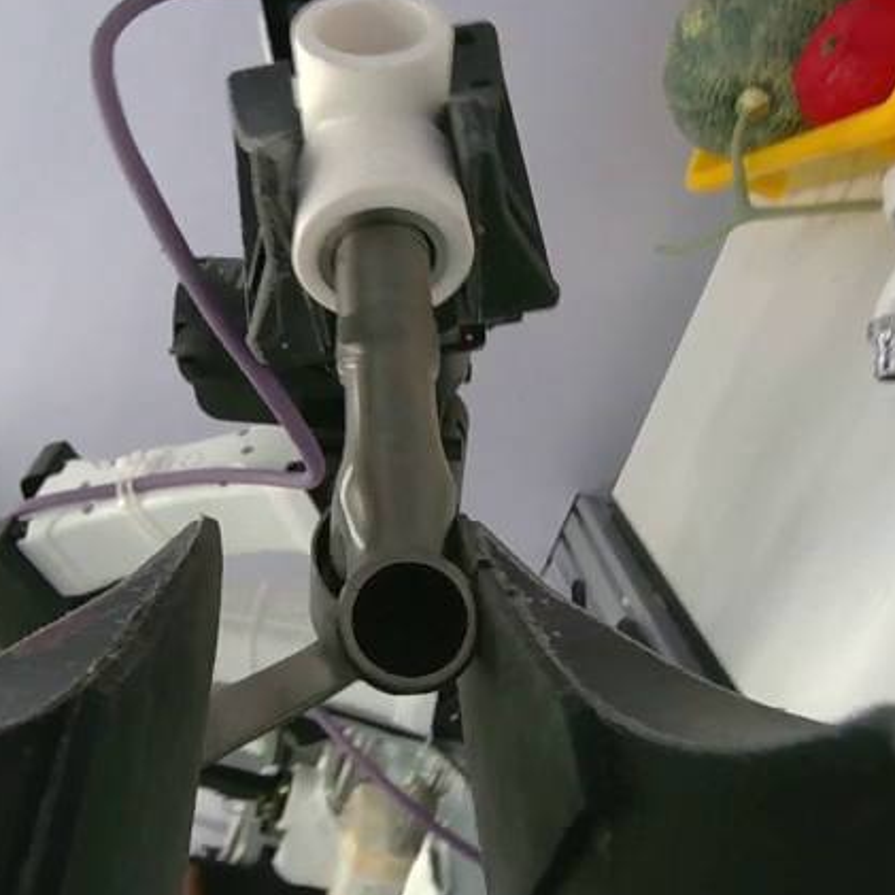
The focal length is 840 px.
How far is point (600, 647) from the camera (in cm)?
8.9
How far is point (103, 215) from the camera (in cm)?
72.9
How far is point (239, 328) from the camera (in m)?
0.326
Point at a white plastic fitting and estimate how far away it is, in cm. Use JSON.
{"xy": [370, 45], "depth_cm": 17.6}
